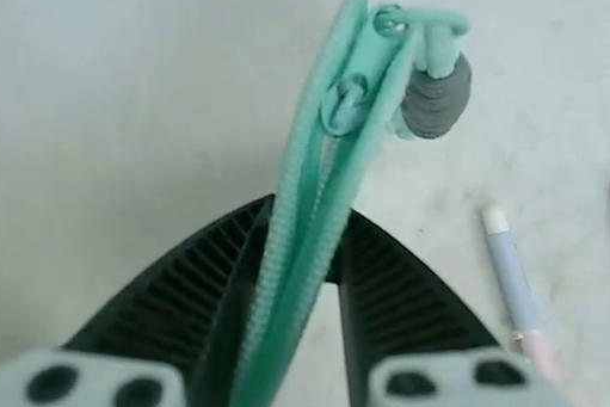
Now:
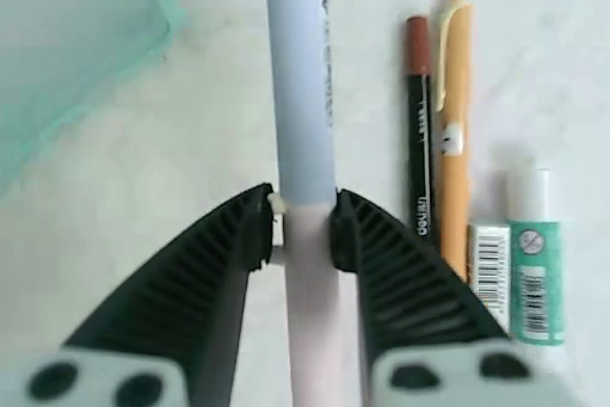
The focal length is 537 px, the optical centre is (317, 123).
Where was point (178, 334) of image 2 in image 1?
on the gripper
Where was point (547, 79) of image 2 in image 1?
out of view
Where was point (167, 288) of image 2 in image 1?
on the gripper
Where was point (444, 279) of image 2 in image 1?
on the gripper
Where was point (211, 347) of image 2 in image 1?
on the gripper
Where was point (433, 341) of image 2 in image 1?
on the gripper
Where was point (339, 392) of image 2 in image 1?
out of view
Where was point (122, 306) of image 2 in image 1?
on the gripper
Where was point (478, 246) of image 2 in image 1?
out of view
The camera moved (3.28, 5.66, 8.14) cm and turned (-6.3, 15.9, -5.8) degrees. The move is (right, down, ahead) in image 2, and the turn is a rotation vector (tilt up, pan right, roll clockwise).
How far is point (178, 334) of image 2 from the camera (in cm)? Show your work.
Same point in image 1: it moves with the camera, so can't triangulate
Depth ≈ 8.4 cm
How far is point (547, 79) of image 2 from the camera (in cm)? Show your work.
Same point in image 1: out of view, so can't triangulate
Depth ≈ 25.2 cm
